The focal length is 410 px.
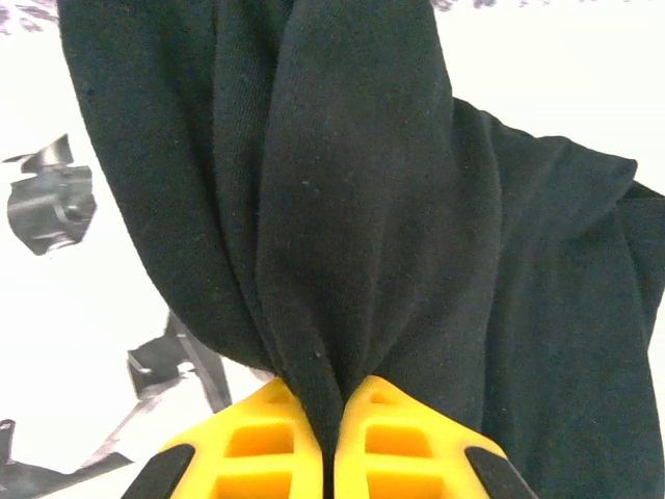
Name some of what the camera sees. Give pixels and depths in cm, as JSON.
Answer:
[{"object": "black t-shirt", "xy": [353, 208], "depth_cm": 8.2}, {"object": "white t-shirt", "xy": [83, 301], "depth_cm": 25.1}]

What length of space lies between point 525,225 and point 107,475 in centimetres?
27.6

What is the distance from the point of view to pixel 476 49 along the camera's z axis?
28.2 centimetres

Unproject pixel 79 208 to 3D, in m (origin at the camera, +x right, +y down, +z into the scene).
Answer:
(-0.159, -0.029, 0.262)

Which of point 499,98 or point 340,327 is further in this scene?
point 499,98

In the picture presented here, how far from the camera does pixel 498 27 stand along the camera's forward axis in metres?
0.264

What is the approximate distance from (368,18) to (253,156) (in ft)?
0.133

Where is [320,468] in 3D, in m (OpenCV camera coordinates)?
(-0.001, 0.031, 0.059)

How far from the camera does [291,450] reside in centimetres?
7.1

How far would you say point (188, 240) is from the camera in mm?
81

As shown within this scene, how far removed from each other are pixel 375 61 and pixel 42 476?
28.2 cm

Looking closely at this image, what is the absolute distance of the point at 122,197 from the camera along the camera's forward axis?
8.2 cm

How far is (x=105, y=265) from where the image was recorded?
0.832ft

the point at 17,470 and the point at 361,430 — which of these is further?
the point at 17,470

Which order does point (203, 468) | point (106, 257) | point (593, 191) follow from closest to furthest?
point (203, 468), point (593, 191), point (106, 257)

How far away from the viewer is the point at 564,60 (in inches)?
10.77

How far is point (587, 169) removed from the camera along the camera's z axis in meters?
0.225
